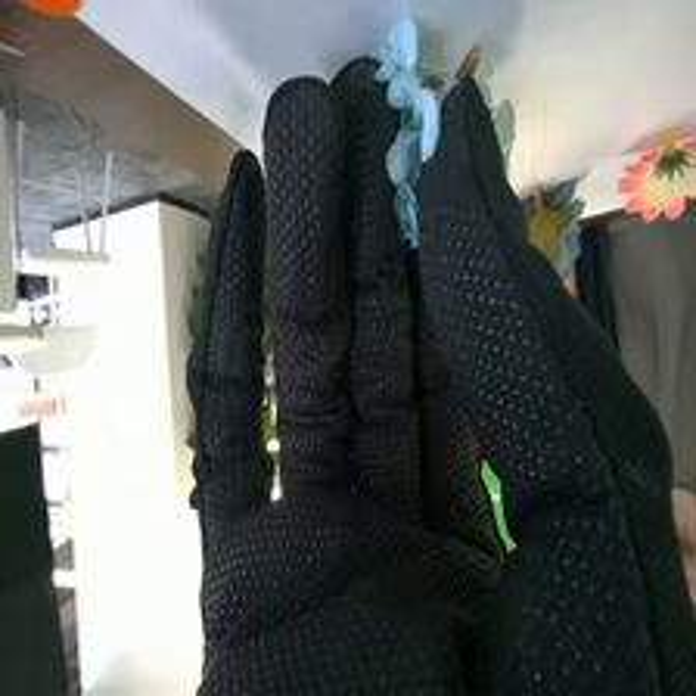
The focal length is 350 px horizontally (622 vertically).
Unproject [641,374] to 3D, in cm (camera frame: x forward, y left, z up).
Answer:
(63.4, -52.9, -2.9)

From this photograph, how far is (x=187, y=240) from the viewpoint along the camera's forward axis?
2.84m

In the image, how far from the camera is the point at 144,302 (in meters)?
2.58

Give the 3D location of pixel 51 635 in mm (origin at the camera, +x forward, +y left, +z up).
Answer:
(723, 623, -338)

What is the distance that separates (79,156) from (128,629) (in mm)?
1935

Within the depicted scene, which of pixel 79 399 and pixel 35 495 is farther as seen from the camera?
pixel 79 399

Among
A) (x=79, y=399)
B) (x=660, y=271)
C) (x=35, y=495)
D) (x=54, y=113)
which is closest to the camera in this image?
(x=660, y=271)

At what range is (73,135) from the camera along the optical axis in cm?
180.7

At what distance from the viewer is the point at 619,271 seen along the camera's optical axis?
2.106 ft

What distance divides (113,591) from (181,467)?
802 mm

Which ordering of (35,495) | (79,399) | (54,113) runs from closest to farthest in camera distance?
(35,495) → (54,113) → (79,399)

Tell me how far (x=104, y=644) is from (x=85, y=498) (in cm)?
65.1

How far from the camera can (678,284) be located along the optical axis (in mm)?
599

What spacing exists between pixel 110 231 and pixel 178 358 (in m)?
0.75

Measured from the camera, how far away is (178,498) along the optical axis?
2545 millimetres

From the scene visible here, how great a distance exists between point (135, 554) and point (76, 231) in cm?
144.0

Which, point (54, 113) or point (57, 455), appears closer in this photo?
point (54, 113)

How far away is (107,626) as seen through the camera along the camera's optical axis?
2678 millimetres

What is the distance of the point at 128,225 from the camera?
2607 mm

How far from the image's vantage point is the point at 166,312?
8.456 ft

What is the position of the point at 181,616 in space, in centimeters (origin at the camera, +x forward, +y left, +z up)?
(255.7, 124.5, -111.9)

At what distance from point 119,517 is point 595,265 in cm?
307.3

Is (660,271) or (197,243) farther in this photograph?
(197,243)
